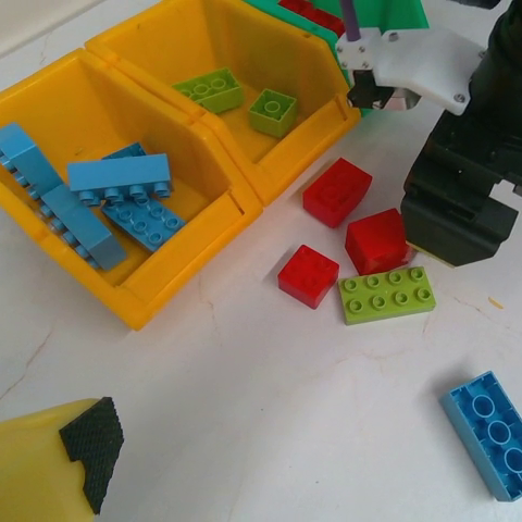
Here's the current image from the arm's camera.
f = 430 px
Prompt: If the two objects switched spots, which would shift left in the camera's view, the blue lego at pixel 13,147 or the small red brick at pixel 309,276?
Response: the small red brick

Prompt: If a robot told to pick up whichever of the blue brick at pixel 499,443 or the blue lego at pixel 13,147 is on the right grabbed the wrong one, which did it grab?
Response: the blue lego

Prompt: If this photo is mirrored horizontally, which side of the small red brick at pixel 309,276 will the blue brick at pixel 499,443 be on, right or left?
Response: left

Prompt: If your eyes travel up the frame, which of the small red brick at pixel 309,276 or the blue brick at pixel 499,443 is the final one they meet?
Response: the small red brick

